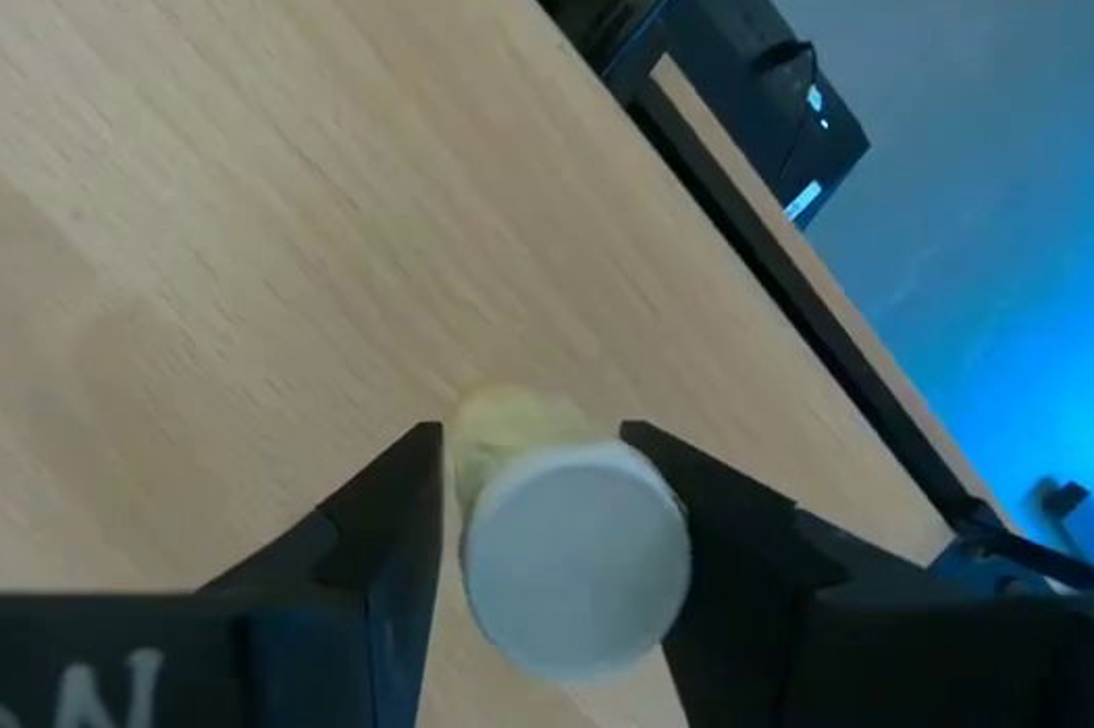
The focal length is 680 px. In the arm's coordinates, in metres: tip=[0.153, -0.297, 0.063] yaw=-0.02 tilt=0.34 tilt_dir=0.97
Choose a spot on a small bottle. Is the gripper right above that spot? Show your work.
Small bottle: at (564, 539)
Going straight down, the gripper lands at: (524, 467)
Gap right in the image ≈ -0.006 m (as if seen from straight overhead; perspective puts the point's pixel right of the landing spot)
Gap up in the image ≈ 0.001 m
Image right, in the arm's axes = (cos(yaw), sin(yaw)) = (cos(-0.02), sin(-0.02)) = (1.000, -0.020)
Image up, in the arm's axes = (-sin(yaw), cos(yaw)) = (0.020, 1.000)
Move = gap right × image right + gap up × image up = -0.006 × (1.000, -0.020) + 0.001 × (0.020, 1.000) = (-0.006, 0.001) m
Target = tip + move = (0.153, -0.297) + (-0.006, 0.001) = (0.147, -0.296) m
Distance to move = √((-0.006)² + 0.001²) = 0.006 m
Lined up (within 0.02 m)? 0.006 < 0.02, so yes
